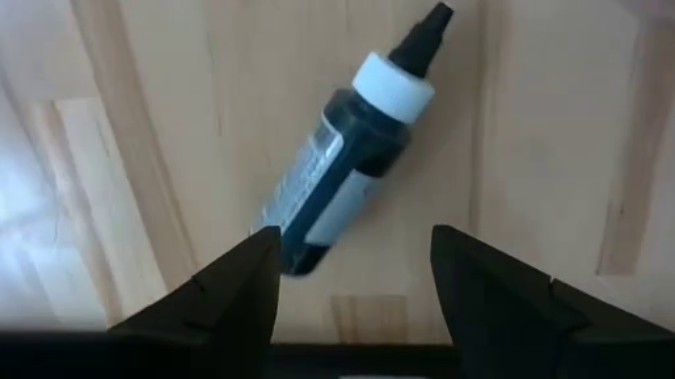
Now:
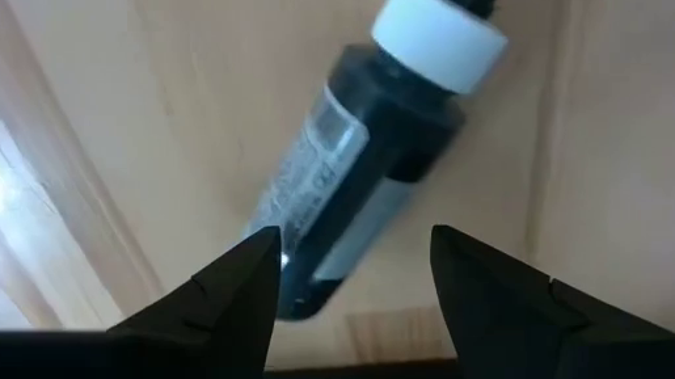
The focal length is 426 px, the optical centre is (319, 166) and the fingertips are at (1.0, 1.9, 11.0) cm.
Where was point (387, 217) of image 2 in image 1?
[359, 199]
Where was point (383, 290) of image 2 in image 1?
[361, 276]
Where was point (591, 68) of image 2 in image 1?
[507, 115]
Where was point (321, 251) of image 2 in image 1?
[311, 219]
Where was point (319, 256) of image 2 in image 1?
[309, 222]
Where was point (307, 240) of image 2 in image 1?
[301, 211]
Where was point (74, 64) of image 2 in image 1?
[165, 92]
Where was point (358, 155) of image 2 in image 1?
[337, 155]
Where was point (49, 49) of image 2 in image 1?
[151, 80]
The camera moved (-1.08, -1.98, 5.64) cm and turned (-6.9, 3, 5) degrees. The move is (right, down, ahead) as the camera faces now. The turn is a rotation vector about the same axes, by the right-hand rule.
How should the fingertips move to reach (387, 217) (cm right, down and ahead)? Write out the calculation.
Same point in image 1: (359, 199)
Lens distortion: small
Without the rotation = (359, 199) rotated by (6.9, -3, -5) degrees = (337, 145)
Parallax in y = 145 - 217 = -72 px
Pixels from centre = 145 - 166 = -21 px
Depth = (focal length * move down - pixels from centre * move ahead) / parallax = (426 * (-1.98) - (-21) * 5.64) / (-72) = (-843.48 - (-118.44)) / (-72) = -725.04 / (-72) = 10.1 cm
Right of the camera = (x - centre x) * depth / focal length = (387 - 319) * 10.1 / 426 = 1.6 cm
Down from the camera = (y - centre y) * depth / focal length = (217 - 166) * 10.1 / 426 = 1.2 cm
From the fingertips = (right, down, depth) - fingertips = (1.6, 1.2, 10.1) - (1.0, 1.9, 11.0) = (0.6, -0.7, -0.9) cm
Would the fingertips close on that exact spot? yes
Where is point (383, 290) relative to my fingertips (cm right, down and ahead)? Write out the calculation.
Same point in image 1: (361, 276)
Lens distortion: small
Without the rotation = (361, 276) rotated by (6.9, -3, -5) degrees = (345, 219)
Parallax in y = 219 - 290 = -71 px
Pixels from centre = 219 - 166 = 53 px
Depth = (focal length * move down - pixels from centre * move ahead) / parallax = (426 * (-1.98) - 53 * 5.64) / (-71) = (-843.48 - 298.92) / (-71) = -1142.4 / (-71) = 16.1 cm
Right of the camera = (x - centre x) * depth / focal length = (383 - 319) * 16.1 / 426 = 2.4 cm
Down from the camera = (y - centre y) * depth / focal length = (290 - 166) * 16.1 / 426 = 4.7 cm
From the fingertips = (right, down, depth) - fingertips = (2.4, 4.7, 16.1) - (1.0, 1.9, 11.0) = (1.4, 2.8, 5.1) cm
Would the fingertips close on that exact spot? no
